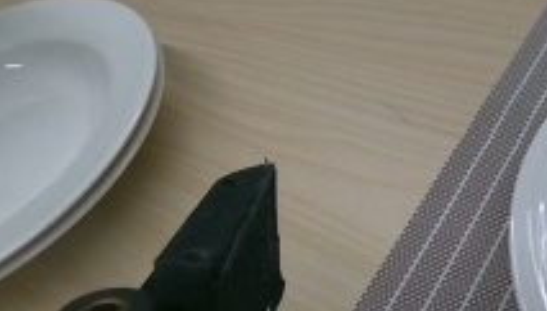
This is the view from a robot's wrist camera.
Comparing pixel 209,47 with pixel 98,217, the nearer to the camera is pixel 98,217.
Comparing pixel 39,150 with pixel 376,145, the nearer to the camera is pixel 376,145.
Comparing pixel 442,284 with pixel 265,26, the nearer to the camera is pixel 442,284.
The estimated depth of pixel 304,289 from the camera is 23.0 centimetres.
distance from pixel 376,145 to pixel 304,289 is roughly 7.9 centimetres
